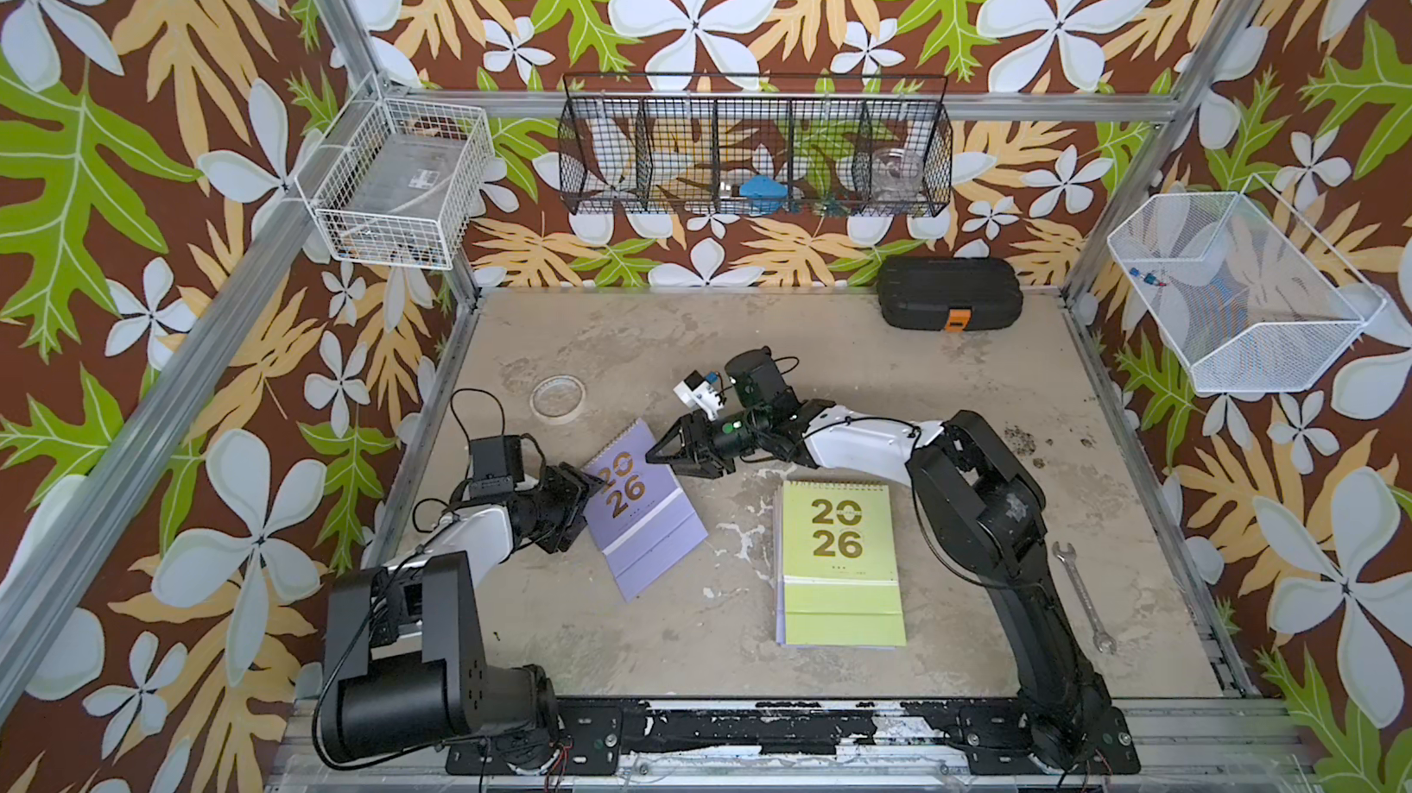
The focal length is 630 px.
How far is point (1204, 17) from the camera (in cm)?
87.3
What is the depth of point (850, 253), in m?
1.214
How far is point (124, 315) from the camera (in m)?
0.559
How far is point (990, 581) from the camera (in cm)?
58.7
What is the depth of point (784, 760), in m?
0.748
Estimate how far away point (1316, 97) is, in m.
0.738
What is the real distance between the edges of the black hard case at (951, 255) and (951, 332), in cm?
16.8
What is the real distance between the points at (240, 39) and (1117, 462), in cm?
129.8
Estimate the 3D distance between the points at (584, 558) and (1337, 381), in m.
0.953
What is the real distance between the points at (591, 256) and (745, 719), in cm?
82.9
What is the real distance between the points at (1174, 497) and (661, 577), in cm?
80.3
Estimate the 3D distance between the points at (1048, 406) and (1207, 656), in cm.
40.1
